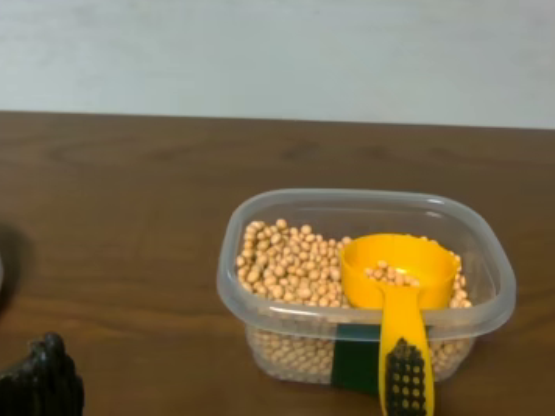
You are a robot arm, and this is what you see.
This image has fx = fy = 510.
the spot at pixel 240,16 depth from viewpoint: 22 in
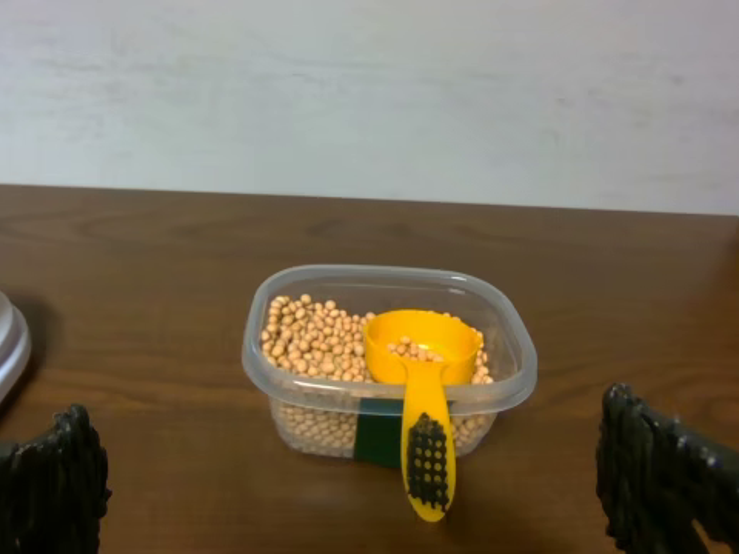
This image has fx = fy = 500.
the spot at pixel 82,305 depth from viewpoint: 15 in
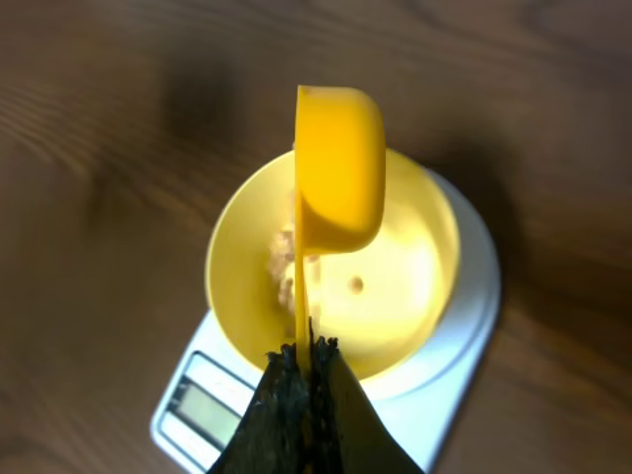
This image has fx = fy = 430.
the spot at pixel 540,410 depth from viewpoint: 9 in
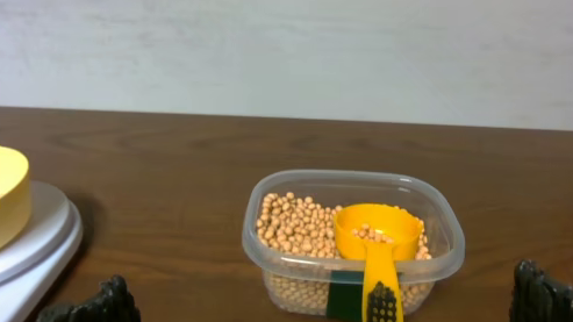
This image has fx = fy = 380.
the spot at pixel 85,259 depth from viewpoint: 13 in
